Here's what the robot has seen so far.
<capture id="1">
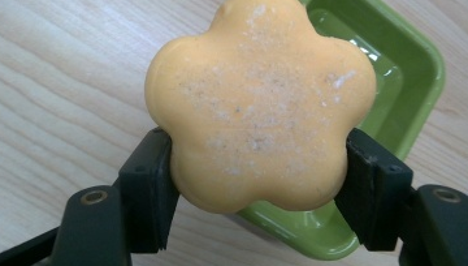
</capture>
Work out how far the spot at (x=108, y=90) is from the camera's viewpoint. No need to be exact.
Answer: 15 centimeters.
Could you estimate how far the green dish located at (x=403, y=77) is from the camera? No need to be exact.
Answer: 15 centimeters.
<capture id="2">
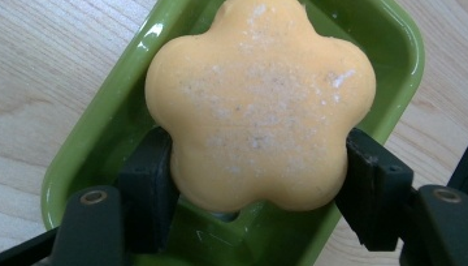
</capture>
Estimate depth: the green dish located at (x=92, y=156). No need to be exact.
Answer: 9 centimeters.
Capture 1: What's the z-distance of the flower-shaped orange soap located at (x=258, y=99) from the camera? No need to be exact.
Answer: 7 centimeters.
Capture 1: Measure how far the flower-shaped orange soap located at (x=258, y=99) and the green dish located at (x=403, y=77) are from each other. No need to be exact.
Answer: 12 centimeters.
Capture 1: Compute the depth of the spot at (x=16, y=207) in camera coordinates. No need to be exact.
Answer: 14 centimeters.
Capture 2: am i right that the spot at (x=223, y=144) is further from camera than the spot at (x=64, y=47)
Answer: No.
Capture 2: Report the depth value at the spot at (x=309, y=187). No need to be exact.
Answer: 8 centimeters.
